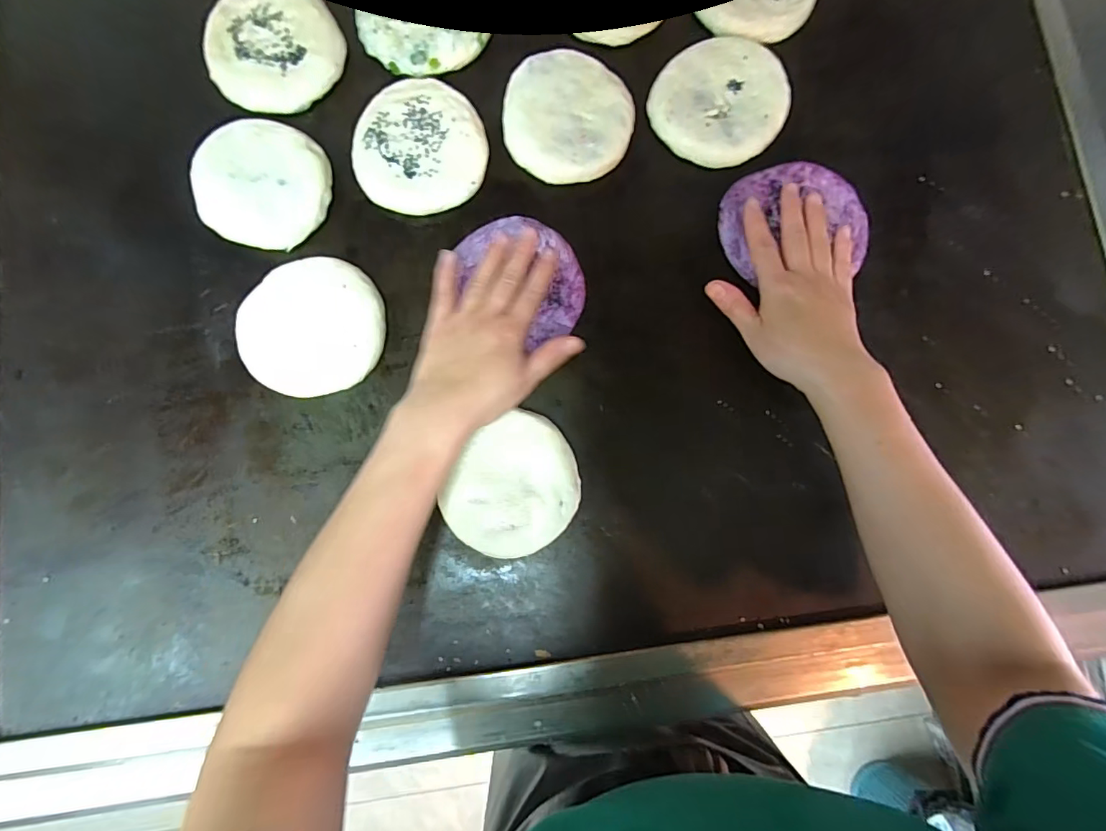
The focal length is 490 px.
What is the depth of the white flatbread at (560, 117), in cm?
43.7
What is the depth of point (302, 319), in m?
0.404
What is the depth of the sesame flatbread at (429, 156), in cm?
43.5
